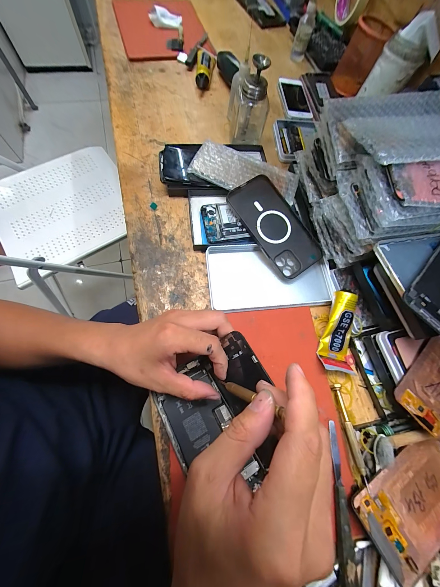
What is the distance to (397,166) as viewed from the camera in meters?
0.230

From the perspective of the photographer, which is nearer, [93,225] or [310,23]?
[310,23]

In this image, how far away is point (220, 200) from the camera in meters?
0.367

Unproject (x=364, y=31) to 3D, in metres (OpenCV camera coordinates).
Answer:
(0.275, -0.498, 0.423)

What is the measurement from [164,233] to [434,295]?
1.125ft

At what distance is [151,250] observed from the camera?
1.093 ft

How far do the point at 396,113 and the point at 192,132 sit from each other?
0.316m

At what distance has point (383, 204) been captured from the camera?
23.5 centimetres

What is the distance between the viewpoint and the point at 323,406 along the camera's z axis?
279 millimetres

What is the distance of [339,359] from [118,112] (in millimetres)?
567

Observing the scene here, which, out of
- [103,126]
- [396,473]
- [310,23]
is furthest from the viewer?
[103,126]

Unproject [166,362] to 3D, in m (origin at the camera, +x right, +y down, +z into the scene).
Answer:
(-0.054, 0.070, 0.226)

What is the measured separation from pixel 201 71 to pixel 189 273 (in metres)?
0.426

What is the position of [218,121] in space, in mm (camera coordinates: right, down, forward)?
(-4, -351, 453)

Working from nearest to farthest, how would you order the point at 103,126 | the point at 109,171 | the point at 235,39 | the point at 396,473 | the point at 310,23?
the point at 396,473
the point at 310,23
the point at 235,39
the point at 109,171
the point at 103,126

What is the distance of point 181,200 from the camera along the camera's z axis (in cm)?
36.8

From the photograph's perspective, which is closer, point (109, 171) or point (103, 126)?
point (109, 171)

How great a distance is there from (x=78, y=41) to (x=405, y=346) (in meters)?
2.282

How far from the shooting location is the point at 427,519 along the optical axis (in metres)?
0.229

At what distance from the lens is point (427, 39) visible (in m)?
0.345

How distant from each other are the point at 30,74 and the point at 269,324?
1847 millimetres

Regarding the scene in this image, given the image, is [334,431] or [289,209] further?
[289,209]

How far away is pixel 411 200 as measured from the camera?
0.220 metres
